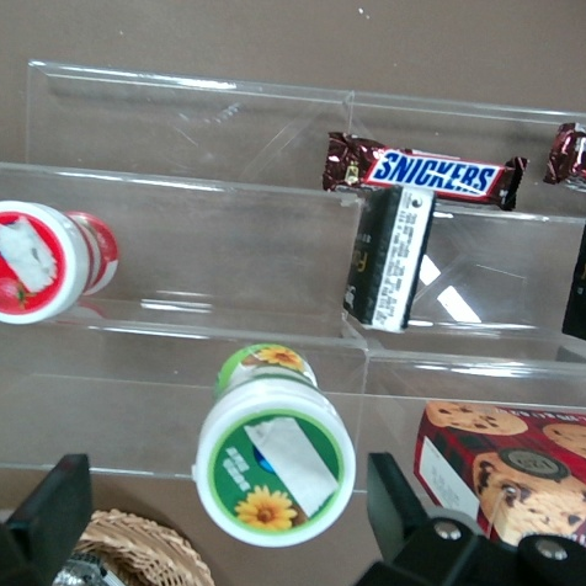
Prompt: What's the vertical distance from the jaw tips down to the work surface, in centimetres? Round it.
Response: about 23 cm

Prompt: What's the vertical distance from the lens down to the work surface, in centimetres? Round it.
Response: about 38 cm

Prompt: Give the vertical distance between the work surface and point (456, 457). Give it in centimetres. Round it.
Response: about 20 cm

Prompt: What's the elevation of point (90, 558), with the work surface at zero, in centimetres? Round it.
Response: about 6 cm

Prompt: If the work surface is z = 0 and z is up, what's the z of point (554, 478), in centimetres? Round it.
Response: about 22 cm

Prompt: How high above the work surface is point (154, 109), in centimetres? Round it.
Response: about 0 cm

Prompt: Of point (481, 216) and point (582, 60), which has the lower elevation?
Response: point (582, 60)

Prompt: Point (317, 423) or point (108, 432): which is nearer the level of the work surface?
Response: point (108, 432)

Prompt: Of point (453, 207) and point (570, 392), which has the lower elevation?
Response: point (453, 207)

